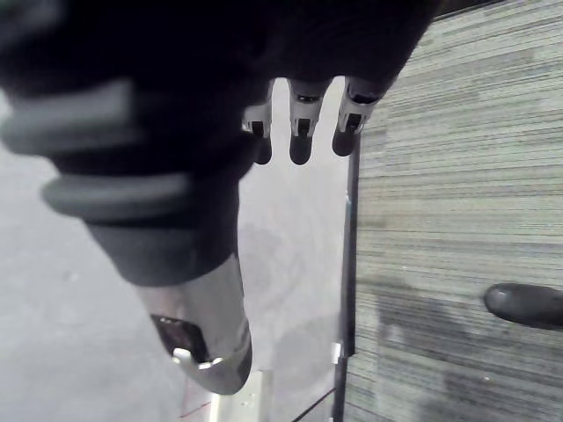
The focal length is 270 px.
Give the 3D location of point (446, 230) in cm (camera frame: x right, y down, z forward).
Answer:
(38.0, 2.3, 58.7)

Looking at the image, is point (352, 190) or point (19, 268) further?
point (352, 190)

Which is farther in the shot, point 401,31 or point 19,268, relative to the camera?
point 19,268

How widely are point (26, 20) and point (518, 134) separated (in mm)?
770

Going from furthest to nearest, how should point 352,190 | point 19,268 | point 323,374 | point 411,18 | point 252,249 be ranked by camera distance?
1. point 352,190
2. point 323,374
3. point 252,249
4. point 19,268
5. point 411,18

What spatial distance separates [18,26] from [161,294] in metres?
0.058

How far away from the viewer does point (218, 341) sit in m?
0.094

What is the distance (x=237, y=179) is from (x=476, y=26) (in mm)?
898

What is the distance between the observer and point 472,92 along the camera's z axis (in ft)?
2.036

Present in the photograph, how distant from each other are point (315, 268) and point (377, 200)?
0.295 meters

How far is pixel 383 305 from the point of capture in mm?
623

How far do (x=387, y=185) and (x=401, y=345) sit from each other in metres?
0.378

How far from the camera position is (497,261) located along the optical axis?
52.6 centimetres

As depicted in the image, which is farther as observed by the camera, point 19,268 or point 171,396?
point 171,396

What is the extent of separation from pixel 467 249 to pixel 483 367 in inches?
8.96

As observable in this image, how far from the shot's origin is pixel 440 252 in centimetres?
58.4

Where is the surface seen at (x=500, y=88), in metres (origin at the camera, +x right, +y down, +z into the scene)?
(0.507, -0.297, 0.592)

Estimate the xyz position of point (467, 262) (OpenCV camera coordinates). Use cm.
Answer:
(40.2, 8.7, 55.3)

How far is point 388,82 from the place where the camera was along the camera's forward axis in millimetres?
101

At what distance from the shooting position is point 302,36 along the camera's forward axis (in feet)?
0.190

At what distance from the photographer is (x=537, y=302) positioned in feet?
1.554

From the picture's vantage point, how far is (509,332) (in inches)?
19.37

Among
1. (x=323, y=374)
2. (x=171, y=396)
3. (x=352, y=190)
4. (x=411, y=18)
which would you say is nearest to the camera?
(x=411, y=18)
